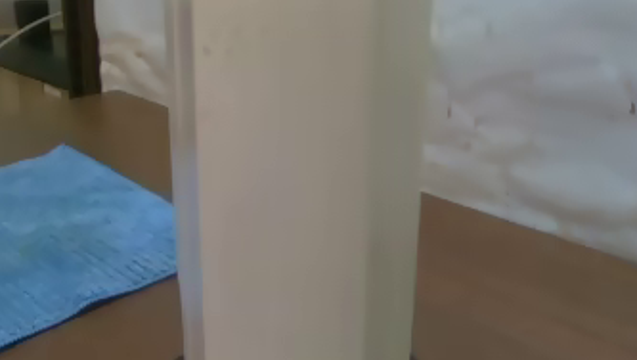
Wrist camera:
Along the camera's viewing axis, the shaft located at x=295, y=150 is 6.0 cm out.
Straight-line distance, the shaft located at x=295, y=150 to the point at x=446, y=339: 35.4 cm.
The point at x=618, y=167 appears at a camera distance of 47.2 cm.
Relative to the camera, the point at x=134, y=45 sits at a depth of 87.3 cm.
